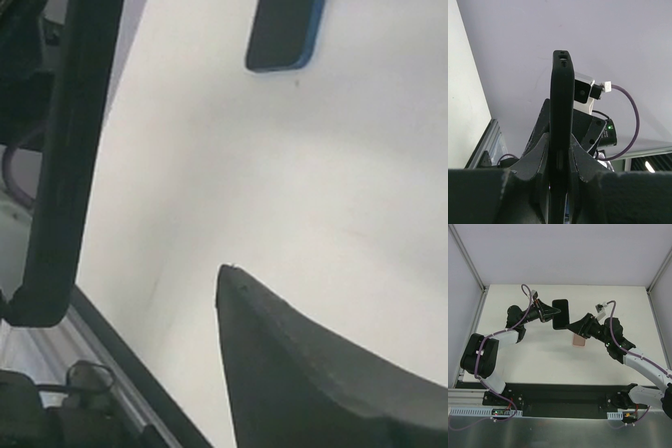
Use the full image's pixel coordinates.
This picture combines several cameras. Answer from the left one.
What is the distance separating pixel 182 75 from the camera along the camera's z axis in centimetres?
61.3

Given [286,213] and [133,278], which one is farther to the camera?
[133,278]

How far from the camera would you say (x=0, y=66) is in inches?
6.71

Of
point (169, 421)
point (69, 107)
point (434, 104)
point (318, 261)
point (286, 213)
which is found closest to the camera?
point (69, 107)

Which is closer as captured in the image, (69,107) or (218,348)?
(69,107)

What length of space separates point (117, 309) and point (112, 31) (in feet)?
1.723

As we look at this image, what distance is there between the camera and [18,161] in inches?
5.81

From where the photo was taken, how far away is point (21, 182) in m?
0.141

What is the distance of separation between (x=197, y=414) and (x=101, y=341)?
17.7 centimetres

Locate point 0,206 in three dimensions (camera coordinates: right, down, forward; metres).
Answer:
(-0.057, -0.004, 0.156)

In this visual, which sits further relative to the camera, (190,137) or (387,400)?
(190,137)

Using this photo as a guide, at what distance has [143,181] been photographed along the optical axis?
0.632 meters

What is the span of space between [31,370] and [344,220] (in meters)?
0.484

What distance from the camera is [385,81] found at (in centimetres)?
41.9

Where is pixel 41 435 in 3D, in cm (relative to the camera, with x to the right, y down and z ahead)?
(-14.8, 17.2, 50.0)

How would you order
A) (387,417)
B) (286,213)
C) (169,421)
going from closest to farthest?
(387,417) → (286,213) → (169,421)

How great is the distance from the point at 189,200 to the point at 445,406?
0.494 metres

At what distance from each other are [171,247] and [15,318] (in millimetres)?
439

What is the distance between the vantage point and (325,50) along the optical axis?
46.5 centimetres

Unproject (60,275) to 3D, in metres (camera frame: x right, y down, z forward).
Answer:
(-0.035, 0.011, 0.131)

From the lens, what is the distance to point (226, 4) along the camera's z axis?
0.574 meters

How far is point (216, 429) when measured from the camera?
0.479 m

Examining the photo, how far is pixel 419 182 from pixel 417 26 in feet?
0.324
